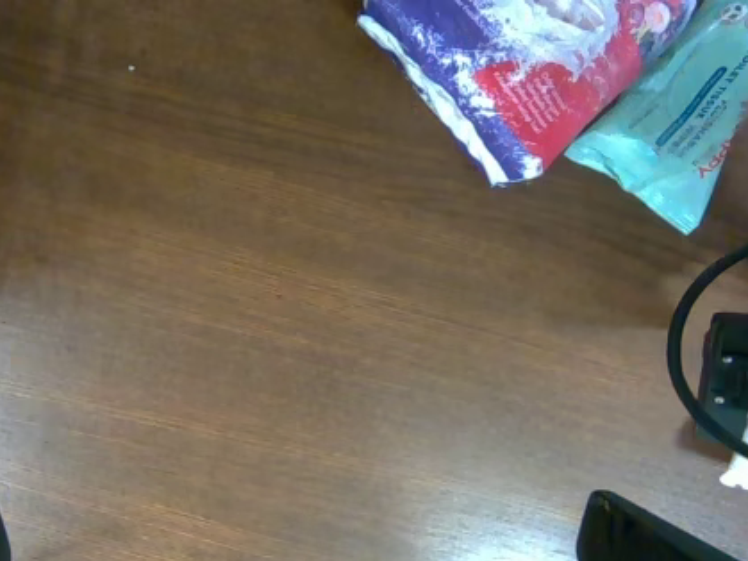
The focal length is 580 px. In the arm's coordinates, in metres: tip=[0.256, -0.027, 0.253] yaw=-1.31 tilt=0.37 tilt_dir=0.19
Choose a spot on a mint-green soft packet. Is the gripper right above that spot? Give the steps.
Mint-green soft packet: pixel (747, 54)
Spot straight below the gripper: (282, 341)
Gap right in the picture ≈ 0.245 m
Gap up in the picture ≈ 0.161 m
Picture right, in the arm's axes = (cos(yaw), sin(yaw)) = (cos(-1.31), sin(-1.31)) = (0.258, -0.966)
Picture up, in the arm's axes = (-sin(yaw), cos(yaw)) = (0.966, 0.258)
Move = gap right × picture right + gap up × picture up = 0.245 × (0.258, -0.966) + 0.161 × (0.966, 0.258) = (0.219, -0.195) m
Target = tip + move = (0.256, -0.027) + (0.219, -0.195) = (0.475, -0.222) m
Distance to move = √(0.219² + (-0.195)²) = 0.293 m
Lined up (within 0.02 m)? 0.293 ≥ 0.02, so no
